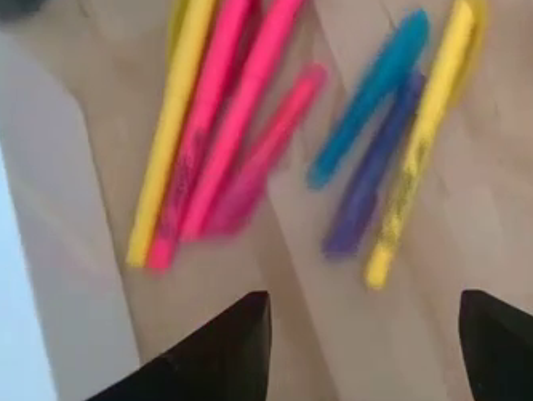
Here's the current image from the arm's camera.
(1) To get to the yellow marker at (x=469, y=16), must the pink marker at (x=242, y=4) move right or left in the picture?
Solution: Right.
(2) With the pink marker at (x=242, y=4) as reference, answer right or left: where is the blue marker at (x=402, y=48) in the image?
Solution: Right.
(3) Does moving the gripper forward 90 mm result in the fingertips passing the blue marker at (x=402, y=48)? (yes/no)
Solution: No.
